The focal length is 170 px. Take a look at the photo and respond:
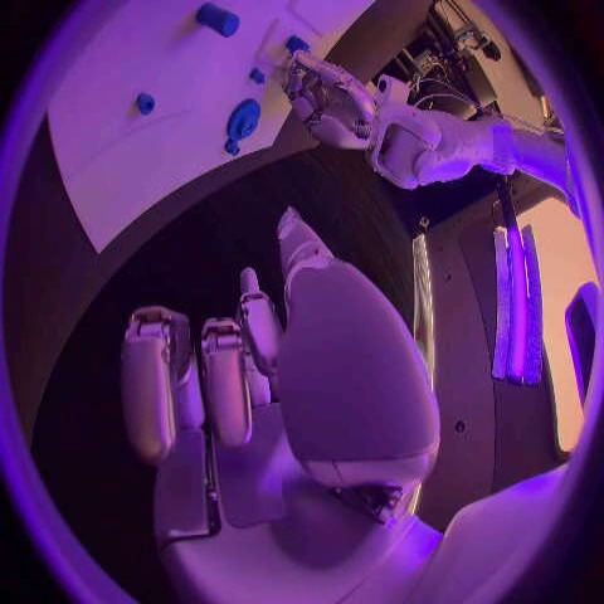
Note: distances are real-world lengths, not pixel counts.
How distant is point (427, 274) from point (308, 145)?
186.8cm

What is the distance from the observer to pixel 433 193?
1.724m

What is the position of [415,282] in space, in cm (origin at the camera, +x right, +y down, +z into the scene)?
(142.7, -18.3, 174.4)

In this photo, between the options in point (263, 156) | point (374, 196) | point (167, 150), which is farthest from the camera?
point (374, 196)

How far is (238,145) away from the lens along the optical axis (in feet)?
0.798

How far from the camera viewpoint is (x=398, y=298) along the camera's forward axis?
143.4cm

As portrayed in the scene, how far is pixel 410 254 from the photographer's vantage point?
194.0 centimetres

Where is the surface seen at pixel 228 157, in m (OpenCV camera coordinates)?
(-0.123, -0.207, 0.249)

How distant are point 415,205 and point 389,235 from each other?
94.2cm

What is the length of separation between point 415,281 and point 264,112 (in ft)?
7.028

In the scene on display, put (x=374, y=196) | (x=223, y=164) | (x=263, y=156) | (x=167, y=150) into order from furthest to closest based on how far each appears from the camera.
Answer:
(x=374, y=196) → (x=263, y=156) → (x=223, y=164) → (x=167, y=150)

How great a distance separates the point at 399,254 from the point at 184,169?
2.011 metres

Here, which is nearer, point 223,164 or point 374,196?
point 223,164

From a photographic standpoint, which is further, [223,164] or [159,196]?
[223,164]

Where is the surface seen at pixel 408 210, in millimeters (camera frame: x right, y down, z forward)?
(1637, -1070, 2051)

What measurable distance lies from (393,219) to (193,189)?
2238 millimetres

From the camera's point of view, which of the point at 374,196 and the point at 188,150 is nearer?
the point at 188,150

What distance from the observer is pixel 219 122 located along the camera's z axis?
167 millimetres

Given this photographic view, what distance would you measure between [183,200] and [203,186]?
44mm

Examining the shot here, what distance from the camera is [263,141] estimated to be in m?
0.297

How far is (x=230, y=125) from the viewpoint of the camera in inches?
7.11

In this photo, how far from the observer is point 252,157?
326mm

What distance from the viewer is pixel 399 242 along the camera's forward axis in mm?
1780
